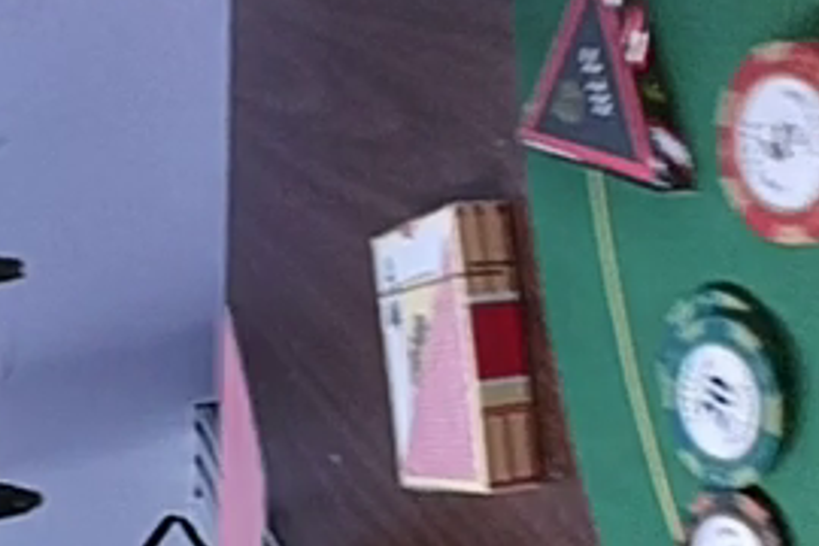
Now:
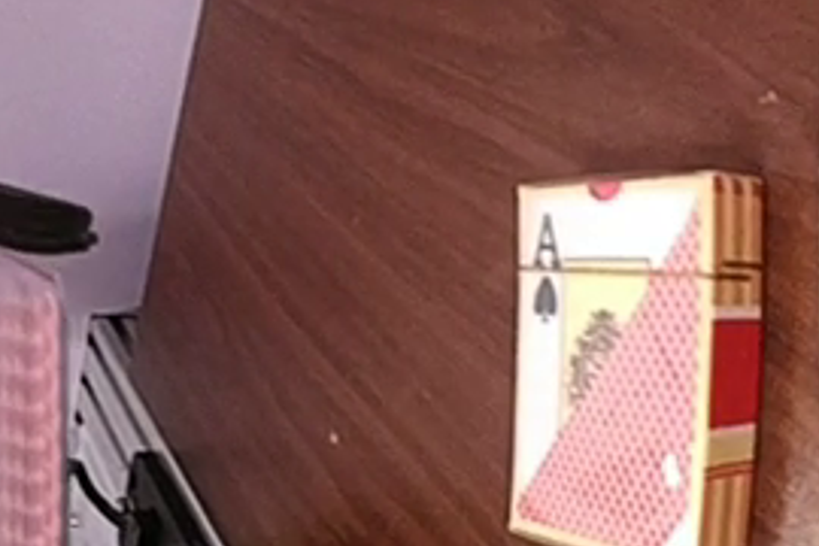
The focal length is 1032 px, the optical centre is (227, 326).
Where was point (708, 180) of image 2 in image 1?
[453, 208]
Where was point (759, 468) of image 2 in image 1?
[536, 408]
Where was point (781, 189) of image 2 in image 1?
[518, 206]
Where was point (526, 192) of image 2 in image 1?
[374, 242]
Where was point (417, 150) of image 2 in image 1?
[347, 227]
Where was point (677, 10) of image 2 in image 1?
[452, 93]
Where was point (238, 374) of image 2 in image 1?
[282, 426]
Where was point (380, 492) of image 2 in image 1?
[364, 492]
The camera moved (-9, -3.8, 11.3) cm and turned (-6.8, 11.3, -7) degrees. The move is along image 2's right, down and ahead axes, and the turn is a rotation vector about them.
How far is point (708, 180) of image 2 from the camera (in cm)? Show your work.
Same point in image 1: (453, 208)
Lens distortion: too large to triangulate
Estimated depth ≈ 20.4 cm
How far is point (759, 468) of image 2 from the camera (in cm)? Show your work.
Same point in image 1: (536, 408)
Lens distortion: too large to triangulate
Estimated depth ≈ 21.3 cm
